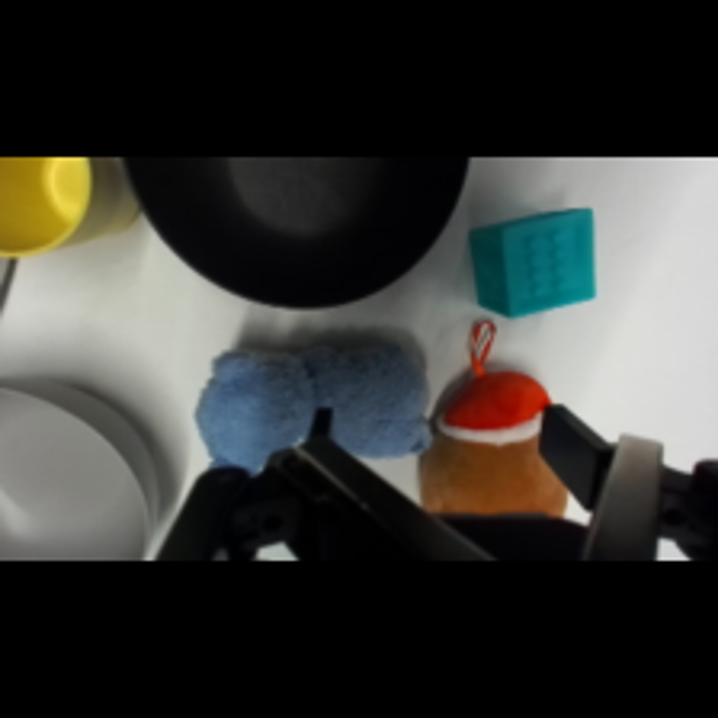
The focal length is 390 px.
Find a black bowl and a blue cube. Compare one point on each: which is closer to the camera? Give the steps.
Black bowl: pixel (296, 232), depth ≈ 25.6 cm
Blue cube: pixel (533, 264), depth ≈ 22.8 cm
Depths: 22.8 < 25.6
Closer: blue cube
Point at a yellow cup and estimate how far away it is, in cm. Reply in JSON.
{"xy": [46, 203], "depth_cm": 23.6}
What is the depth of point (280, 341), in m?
0.276
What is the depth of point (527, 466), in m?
0.245
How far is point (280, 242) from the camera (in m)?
0.254
